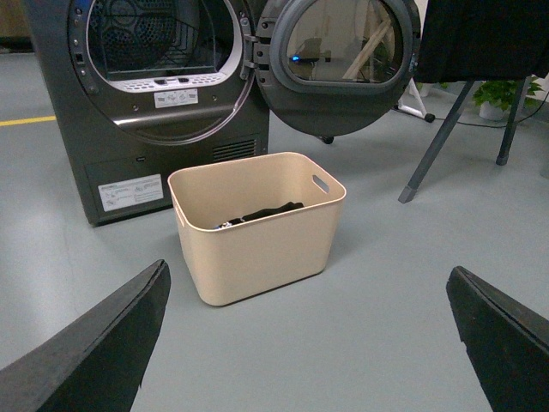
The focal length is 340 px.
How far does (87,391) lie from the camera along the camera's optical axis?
65 mm

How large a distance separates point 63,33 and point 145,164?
370 mm

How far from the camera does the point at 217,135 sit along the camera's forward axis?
1066mm

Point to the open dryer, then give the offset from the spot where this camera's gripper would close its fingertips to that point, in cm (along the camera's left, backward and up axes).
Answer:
(163, 103), offset (32.6, -87.0, 32.5)

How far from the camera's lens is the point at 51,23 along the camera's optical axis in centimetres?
76.3

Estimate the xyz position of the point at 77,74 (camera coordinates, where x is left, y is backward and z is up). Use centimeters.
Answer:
(48.4, -83.6, 33.7)

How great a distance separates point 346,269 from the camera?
91.7 cm

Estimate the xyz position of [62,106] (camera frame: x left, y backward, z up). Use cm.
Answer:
(53.0, -84.7, 26.0)

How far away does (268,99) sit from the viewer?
1020 millimetres

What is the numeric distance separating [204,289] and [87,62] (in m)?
0.63

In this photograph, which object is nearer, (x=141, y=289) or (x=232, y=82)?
(x=141, y=289)

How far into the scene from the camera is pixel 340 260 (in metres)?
0.95

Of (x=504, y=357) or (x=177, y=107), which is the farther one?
(x=177, y=107)

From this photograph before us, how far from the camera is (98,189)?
98.3cm

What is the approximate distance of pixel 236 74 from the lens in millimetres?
1021

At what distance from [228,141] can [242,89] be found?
0.16m

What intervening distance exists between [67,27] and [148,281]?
3.081ft
